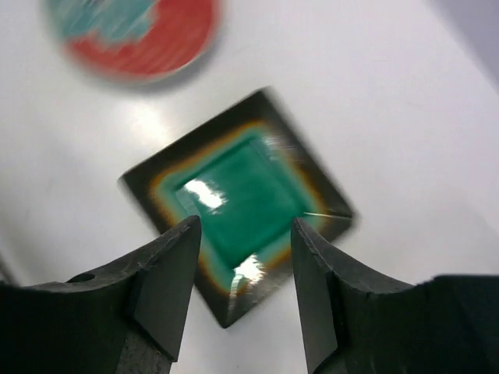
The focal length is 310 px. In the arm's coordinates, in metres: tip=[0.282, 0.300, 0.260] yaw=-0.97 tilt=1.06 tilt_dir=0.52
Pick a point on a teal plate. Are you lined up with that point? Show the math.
Teal plate: at (242, 173)
Going straight down, the gripper lands at: (226, 234)
Offset right in the image ~ 0.018 m
Offset up in the image ~ 0.075 m
Image right, in the arm's axes = (cos(yaw), sin(yaw)) = (cos(-0.97), sin(-0.97)) = (0.565, -0.825)
Image up, in the arm's axes = (-sin(yaw), cos(yaw)) = (0.825, 0.565)
Move = offset right * image right + offset up * image up = 0.018 * (0.565, -0.825) + 0.075 * (0.825, 0.565) = (0.072, 0.028) m
New position = tip + move = (0.282, 0.300) + (0.072, 0.028) = (0.354, 0.328) m
Distance to move = sqrt(0.072**2 + 0.028**2) = 0.077 m
Lined up (within 0.02 m)? 0.077 >= 0.02, so no
